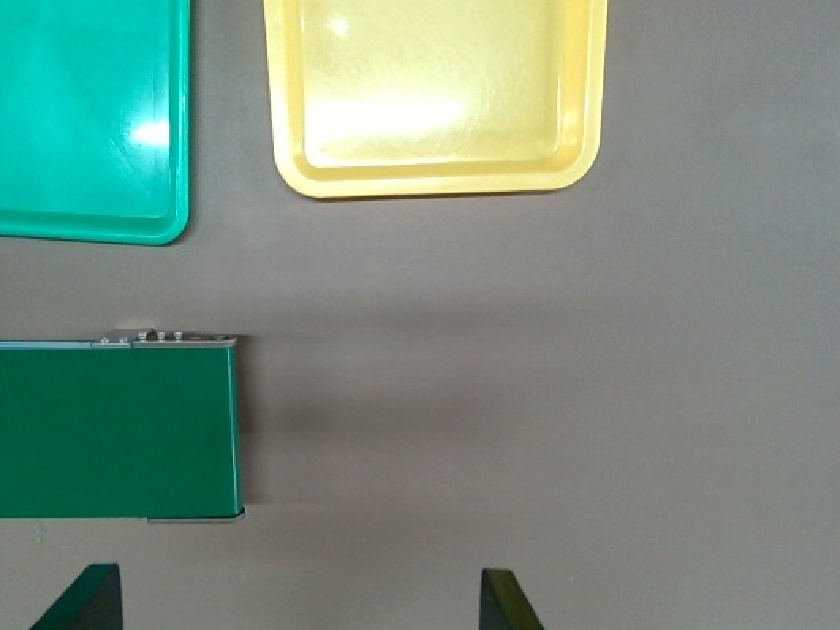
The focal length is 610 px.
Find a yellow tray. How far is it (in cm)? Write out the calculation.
Pixel: (415, 84)
Endpoints: (271, 87), (601, 87)
Size in the image = 601 - 271 = 330 px
Physical size ≈ 26.7 cm
Distance from the camera = focal length · physical size / size in the image = 610 · 26.7 / 330 = 49.4 cm
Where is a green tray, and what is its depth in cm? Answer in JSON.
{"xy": [32, 95], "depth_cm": 50.7}
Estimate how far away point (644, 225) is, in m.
0.54
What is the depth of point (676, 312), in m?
0.55
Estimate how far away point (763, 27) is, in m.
0.50
